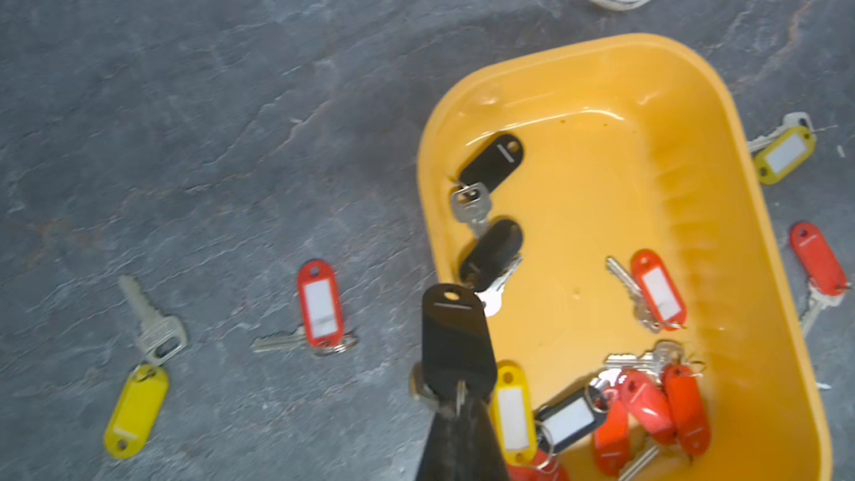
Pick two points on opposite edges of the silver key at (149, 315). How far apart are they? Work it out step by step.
True span ~ 5.1 cm
Edges: (127, 275), (172, 356)
Apparent span = sqrt((172 - 127)**2 + (356 - 275)**2) = 93 px
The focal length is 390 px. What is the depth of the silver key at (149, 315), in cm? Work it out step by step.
Depth = focal length * true span / apparent span = 390 * 5.1 / 93 = 21.4 cm
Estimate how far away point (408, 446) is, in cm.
22.9
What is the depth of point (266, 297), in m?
0.230
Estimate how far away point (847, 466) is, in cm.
25.2
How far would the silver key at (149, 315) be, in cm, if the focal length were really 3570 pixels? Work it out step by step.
Depth = focal length * true span / apparent span = 3570 * 5.1 / 93 = 195.8 cm
